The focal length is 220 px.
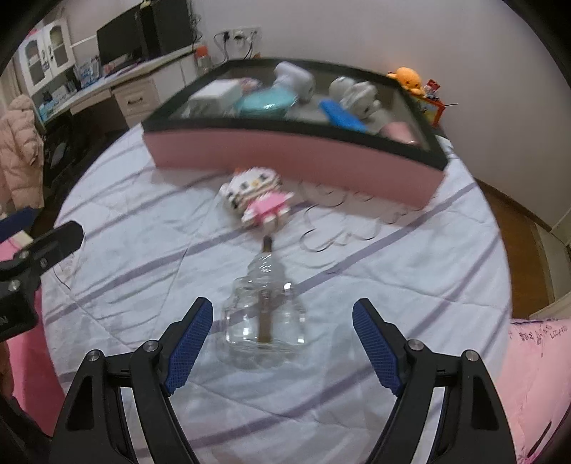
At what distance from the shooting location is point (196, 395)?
0.102 meters

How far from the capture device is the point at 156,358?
2.59 inches

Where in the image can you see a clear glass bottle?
(266, 314)

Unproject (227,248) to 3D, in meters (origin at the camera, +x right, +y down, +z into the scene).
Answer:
(-0.038, 0.003, 0.154)

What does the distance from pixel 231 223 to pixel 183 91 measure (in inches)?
7.51

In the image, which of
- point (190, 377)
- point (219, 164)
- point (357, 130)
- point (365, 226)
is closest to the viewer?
point (190, 377)

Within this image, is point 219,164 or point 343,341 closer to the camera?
point 343,341

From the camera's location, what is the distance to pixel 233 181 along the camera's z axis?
0.155 meters

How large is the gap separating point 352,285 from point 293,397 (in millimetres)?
80

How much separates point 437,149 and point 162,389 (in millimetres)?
237

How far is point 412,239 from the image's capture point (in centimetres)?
15.5

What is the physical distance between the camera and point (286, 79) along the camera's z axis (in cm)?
23.1

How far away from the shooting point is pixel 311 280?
0.141 m

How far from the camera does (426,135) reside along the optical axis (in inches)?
6.41

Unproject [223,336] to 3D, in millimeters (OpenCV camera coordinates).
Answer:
(-35, 56, 122)

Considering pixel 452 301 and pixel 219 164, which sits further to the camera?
pixel 219 164

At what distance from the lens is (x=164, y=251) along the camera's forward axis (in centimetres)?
15.1

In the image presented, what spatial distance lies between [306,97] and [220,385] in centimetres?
33.2
